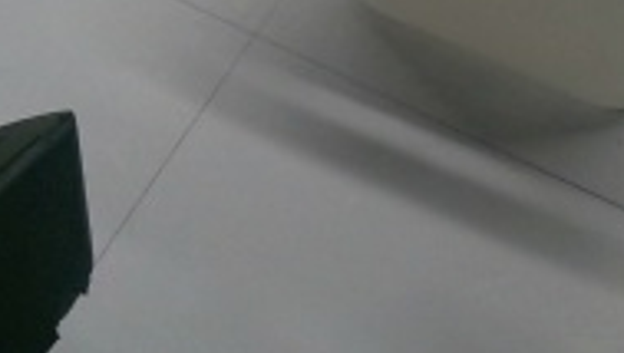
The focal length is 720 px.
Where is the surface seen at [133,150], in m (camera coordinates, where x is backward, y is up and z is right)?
(-0.180, 0.007, -0.043)

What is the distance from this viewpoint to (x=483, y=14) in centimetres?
15.3

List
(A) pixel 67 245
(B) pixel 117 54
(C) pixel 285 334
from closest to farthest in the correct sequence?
(A) pixel 67 245
(C) pixel 285 334
(B) pixel 117 54

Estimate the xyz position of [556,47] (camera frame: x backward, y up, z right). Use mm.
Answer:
(-149, 28, 53)

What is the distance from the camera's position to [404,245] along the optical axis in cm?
16.5

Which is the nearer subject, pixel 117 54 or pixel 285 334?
pixel 285 334

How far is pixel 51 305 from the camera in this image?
8.5cm

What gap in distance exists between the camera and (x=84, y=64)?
0.623 ft

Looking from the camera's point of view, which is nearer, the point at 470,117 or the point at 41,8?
the point at 470,117

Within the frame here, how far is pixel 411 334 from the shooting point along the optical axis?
0.519ft

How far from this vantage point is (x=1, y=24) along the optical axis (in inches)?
7.75

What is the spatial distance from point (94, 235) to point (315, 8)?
79 millimetres

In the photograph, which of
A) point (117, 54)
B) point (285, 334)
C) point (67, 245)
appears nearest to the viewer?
point (67, 245)

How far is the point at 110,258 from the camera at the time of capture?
0.562ft

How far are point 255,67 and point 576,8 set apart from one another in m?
0.08

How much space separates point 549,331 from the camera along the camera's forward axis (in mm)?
155

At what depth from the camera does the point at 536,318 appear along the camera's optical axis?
0.16 metres

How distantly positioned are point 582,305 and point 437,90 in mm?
60

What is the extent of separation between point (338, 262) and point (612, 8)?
0.263 feet

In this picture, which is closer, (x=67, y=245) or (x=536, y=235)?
(x=67, y=245)

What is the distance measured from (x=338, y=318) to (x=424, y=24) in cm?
7.3

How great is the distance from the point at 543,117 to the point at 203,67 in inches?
3.41

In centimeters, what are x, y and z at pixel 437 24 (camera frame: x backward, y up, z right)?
(-17.0, 3.7, 3.0)
